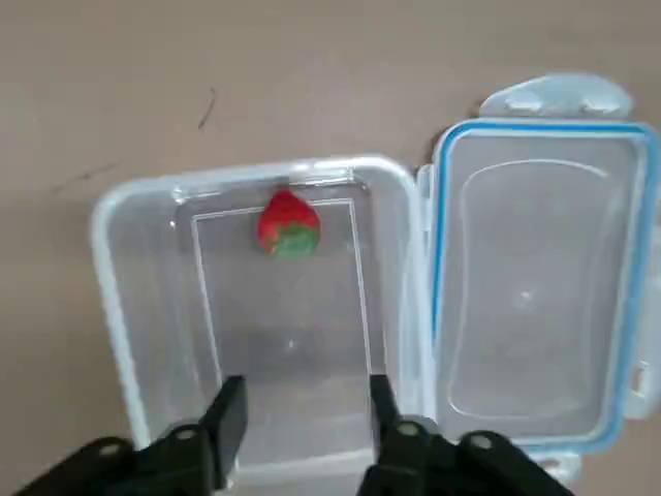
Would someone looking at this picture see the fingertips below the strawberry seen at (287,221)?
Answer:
yes
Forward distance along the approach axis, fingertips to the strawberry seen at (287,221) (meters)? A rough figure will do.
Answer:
0.04m
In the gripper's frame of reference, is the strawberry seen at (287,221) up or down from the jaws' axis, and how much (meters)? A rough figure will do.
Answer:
up by 0.06m
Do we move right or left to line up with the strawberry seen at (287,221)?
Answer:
left
